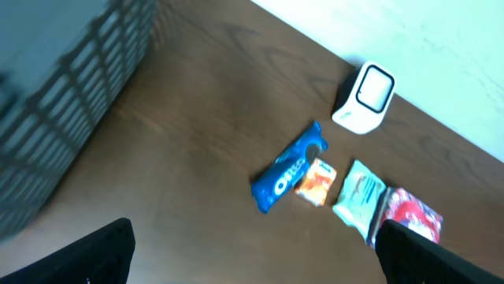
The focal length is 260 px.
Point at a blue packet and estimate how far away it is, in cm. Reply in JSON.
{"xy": [287, 170], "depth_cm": 43.6}
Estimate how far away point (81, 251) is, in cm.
7.2
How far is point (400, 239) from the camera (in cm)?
8.1
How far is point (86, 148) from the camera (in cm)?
36.5
